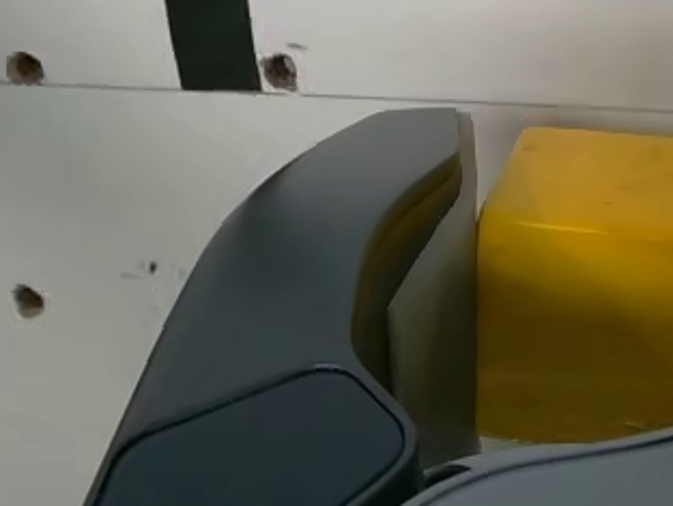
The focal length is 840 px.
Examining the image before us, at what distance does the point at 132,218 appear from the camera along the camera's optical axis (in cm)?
21.7

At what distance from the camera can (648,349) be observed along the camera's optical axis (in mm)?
112

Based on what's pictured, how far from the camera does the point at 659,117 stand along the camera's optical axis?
0.17m

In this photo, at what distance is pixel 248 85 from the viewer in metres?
0.19

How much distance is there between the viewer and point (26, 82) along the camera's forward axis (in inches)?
8.19

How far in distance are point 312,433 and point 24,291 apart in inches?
7.25

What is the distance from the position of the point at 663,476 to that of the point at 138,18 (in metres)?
0.16

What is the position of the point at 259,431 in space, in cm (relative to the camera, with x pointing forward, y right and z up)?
(7.4, -0.6, -1.5)

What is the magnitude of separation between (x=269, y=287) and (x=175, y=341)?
1.1 cm

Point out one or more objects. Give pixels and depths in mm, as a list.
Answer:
- yellow cube (622, 278): 111 mm

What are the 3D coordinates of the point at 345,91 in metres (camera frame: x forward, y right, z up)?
(0.185, 0.002, 0.035)

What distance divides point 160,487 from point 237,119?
134mm

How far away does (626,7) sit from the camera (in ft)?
0.52

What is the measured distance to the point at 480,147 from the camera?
0.18m

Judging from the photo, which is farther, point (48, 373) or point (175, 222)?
point (48, 373)

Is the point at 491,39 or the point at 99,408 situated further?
the point at 99,408

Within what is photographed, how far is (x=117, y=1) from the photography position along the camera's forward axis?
0.19 m
